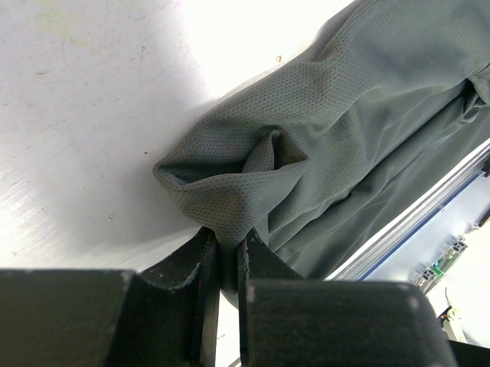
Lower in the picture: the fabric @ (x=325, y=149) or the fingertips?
The fingertips are lower in the picture.
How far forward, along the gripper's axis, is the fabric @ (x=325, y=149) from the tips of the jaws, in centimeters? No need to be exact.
The along-axis distance from the fingertips to the fabric @ (x=325, y=149) works out to 3 centimeters.
